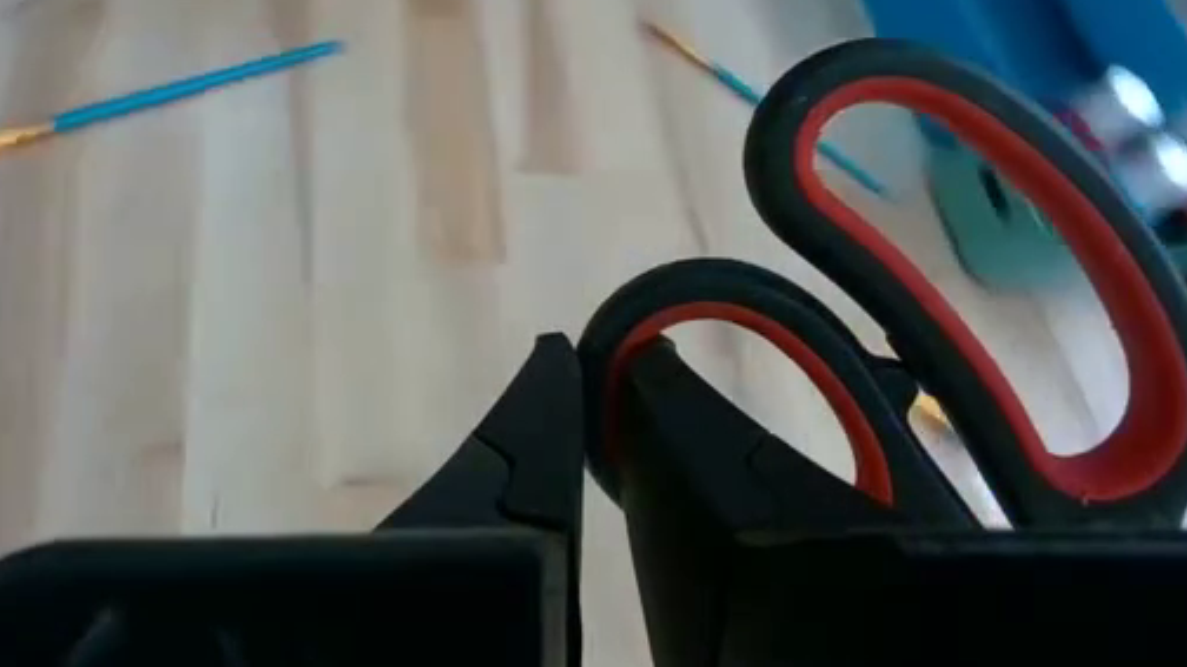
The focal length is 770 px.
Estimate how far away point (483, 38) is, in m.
0.406
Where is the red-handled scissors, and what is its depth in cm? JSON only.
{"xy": [1126, 481], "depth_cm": 9.6}
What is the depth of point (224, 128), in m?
0.340
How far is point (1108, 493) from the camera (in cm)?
9.5
